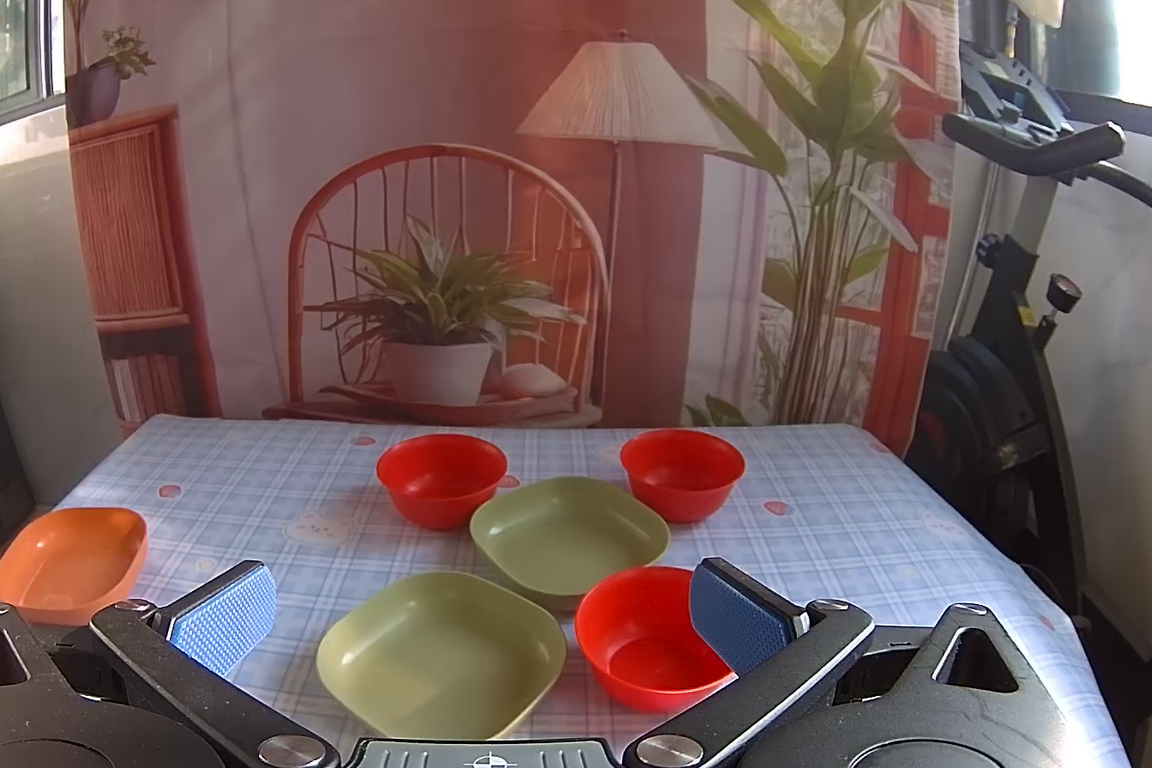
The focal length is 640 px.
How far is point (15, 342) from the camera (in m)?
1.25
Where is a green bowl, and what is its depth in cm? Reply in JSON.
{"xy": [557, 535], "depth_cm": 54.1}
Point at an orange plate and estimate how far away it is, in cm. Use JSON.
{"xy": [71, 563], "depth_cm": 49.7}
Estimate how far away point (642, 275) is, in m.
0.77
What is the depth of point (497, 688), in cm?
38.8
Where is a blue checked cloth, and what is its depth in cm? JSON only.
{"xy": [823, 512], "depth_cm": 55.9}
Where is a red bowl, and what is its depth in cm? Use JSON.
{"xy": [437, 478], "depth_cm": 61.4}
